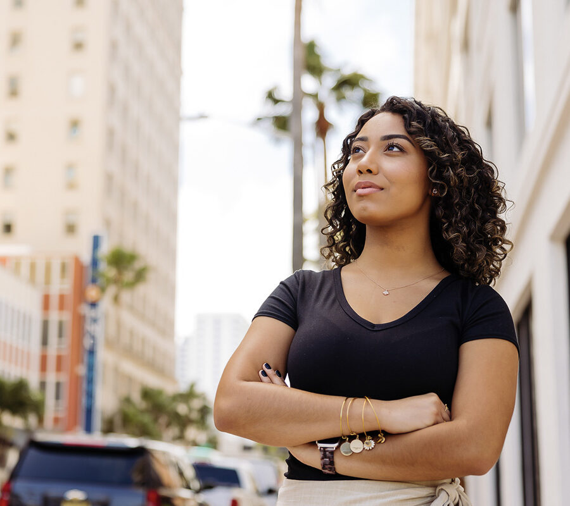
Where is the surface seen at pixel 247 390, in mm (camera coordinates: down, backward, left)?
(382, -2676, 103)

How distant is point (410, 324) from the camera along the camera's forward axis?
8.63ft

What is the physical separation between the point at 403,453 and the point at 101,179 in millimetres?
69102

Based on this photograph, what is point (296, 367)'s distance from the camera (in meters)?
2.68

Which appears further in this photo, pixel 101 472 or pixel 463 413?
pixel 101 472

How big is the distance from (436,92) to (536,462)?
24344mm

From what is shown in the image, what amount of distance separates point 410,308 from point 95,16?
246ft

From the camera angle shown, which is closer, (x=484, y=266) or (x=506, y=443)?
(x=484, y=266)

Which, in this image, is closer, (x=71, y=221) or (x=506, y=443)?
(x=506, y=443)

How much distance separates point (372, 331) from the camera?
262 centimetres

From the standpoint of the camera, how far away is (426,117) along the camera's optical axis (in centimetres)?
295

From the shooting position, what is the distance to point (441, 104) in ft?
93.7

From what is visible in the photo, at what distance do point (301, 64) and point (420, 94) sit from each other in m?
28.3

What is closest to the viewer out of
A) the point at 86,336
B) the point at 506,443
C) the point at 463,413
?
the point at 463,413

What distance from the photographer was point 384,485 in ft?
8.31

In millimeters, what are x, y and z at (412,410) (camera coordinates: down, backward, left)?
(409, -2494, -330)

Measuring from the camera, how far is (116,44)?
246 ft

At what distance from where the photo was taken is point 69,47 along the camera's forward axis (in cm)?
7362

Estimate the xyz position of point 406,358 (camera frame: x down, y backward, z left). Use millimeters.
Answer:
(280, -2557, -323)

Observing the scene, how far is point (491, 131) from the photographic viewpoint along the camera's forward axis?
13984 millimetres

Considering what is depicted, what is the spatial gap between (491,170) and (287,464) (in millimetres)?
1112

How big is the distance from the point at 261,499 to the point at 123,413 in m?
49.0

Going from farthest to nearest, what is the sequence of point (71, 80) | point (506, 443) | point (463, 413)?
point (71, 80) > point (506, 443) > point (463, 413)
